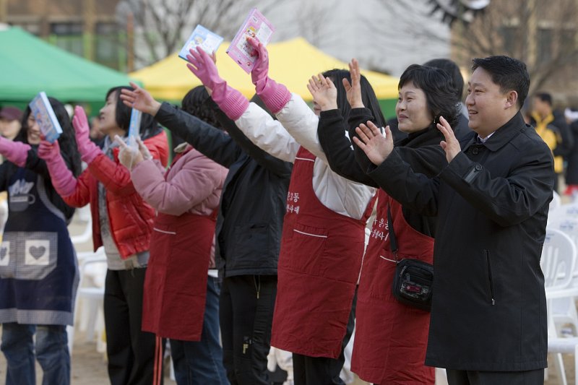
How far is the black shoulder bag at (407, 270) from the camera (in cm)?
663.7
